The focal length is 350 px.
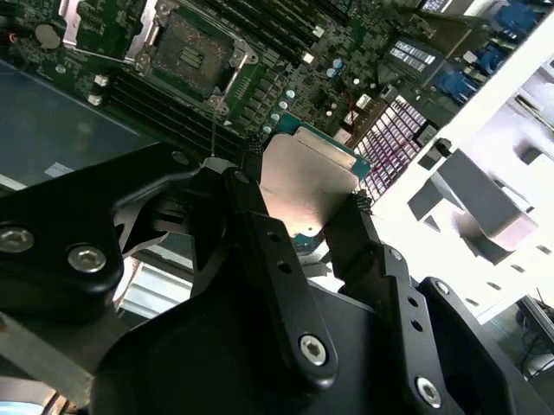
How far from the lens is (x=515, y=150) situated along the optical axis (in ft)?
1.192

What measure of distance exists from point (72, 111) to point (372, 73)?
0.925 feet

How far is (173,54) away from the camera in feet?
0.995

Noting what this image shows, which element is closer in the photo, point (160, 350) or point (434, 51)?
point (160, 350)

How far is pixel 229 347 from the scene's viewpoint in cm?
6.4

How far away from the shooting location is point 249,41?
29.9cm

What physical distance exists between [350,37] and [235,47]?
0.100 meters

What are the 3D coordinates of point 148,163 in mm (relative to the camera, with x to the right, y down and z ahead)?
(-35, -12, 95)

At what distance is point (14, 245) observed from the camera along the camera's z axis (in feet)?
0.193

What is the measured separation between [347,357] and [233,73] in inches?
11.29

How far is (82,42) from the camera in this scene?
0.987 ft

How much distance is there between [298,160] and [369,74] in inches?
8.25

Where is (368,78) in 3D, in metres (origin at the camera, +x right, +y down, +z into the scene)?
(0.085, -0.117, 0.313)

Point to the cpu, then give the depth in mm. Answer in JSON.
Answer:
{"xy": [305, 186], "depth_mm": 150}

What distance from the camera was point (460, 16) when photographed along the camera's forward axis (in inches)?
8.26

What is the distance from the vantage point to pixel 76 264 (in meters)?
0.061

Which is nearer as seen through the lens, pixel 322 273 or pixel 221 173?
pixel 221 173
